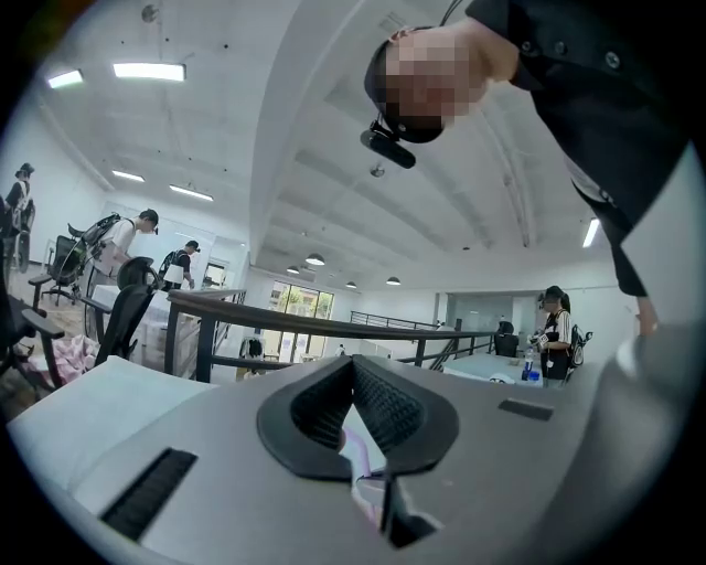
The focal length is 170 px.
Given the surface at x=341, y=311 and the surface at x=328, y=184, the farther one from the lens is the surface at x=341, y=311.
Looking through the camera, the surface at x=487, y=183 is about two hundred thirty-one centimetres away.
Along the camera's viewing axis, the surface at x=325, y=273 is seven hundred sixty-six centimetres out.
Along the camera's viewing axis, the surface at x=436, y=204 is three hundred thirty-nine centimetres out.
Judging by eye, the surface at x=259, y=203 is one hundred eighty-eight centimetres from the camera.
The surface at x=417, y=194 is at a depth of three hundred twenty-four centimetres.
